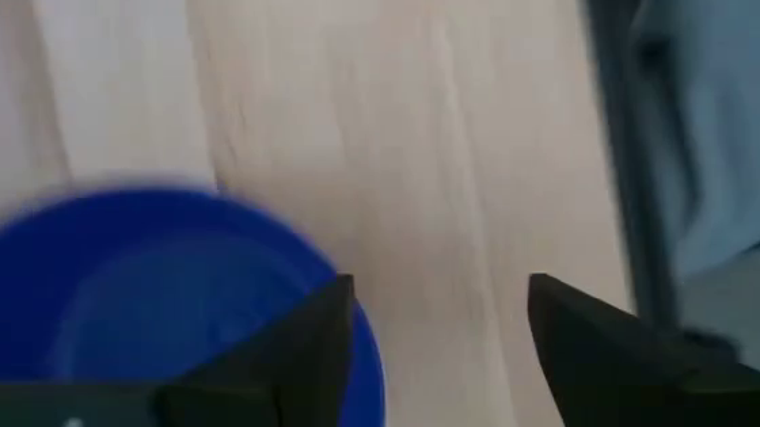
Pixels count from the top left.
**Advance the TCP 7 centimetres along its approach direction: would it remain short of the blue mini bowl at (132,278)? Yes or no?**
No

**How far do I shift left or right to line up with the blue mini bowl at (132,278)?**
10.5 centimetres to the left

